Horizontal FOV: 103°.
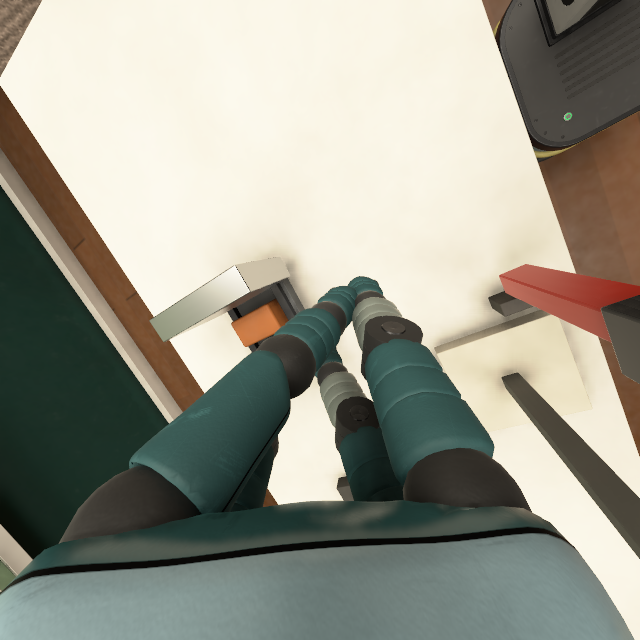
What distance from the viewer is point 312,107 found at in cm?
40.3

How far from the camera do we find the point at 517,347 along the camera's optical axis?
1.340ft

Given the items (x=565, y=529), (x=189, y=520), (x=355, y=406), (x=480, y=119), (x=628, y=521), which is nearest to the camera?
(x=189, y=520)

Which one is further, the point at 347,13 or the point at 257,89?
the point at 257,89

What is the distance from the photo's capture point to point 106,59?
1.503ft

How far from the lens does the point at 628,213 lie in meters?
0.944

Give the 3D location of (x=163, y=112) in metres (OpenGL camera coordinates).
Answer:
(-0.285, 0.379, -0.462)

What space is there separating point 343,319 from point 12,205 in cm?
248.8

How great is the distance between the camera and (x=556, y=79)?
2.313 ft

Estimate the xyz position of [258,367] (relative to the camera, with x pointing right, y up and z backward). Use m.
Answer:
(-0.015, -0.012, -0.061)

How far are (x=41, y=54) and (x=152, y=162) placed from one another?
0.286 m

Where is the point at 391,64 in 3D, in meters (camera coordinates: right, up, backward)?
(0.103, 0.367, -0.363)

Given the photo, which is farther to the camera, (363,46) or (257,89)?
(257,89)

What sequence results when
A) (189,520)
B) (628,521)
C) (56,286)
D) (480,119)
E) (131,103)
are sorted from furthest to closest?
(56,286), (131,103), (480,119), (628,521), (189,520)

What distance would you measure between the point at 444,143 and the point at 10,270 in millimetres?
2191

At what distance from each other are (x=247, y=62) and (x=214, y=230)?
0.272 meters

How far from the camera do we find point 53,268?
1.603 meters

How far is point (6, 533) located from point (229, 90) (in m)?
1.738

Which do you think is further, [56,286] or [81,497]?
[56,286]

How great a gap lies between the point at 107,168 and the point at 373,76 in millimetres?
542

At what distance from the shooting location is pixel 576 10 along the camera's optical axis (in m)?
0.601

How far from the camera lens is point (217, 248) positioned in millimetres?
518

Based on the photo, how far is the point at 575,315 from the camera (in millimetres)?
225
